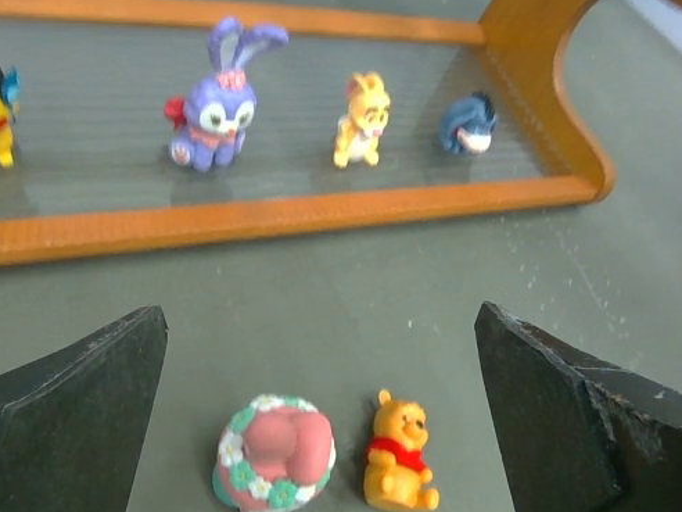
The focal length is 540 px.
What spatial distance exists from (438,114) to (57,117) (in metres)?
0.260

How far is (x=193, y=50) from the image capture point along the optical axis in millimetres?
355

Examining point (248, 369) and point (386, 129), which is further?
point (386, 129)

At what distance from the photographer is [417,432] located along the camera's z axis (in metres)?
0.242

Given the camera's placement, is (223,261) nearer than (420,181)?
Yes

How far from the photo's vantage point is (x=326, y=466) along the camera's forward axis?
193mm

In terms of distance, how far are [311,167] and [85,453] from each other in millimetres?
251

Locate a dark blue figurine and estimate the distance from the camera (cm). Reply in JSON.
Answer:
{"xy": [467, 125], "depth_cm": 35.0}

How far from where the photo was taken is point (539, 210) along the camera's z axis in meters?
0.400

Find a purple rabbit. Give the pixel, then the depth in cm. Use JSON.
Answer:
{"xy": [219, 103], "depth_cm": 25.8}

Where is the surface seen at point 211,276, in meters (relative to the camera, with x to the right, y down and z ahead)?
(-0.067, 0.011, 0.276)

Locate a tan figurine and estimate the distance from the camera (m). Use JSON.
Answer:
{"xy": [361, 121], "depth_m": 0.308}

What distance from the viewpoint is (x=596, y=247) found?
400mm

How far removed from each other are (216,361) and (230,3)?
0.268m

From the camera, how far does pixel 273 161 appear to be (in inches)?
12.71

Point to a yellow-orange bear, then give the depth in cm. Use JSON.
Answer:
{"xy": [398, 469], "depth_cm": 23.2}

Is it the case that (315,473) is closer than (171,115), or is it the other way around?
(315,473)

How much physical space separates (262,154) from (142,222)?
9.7 cm

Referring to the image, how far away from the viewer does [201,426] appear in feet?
0.771

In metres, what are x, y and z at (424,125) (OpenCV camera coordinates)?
(0.060, -0.094, 0.395)

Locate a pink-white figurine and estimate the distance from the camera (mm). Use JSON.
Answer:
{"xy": [276, 455], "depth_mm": 178}

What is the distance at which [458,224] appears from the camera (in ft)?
1.187
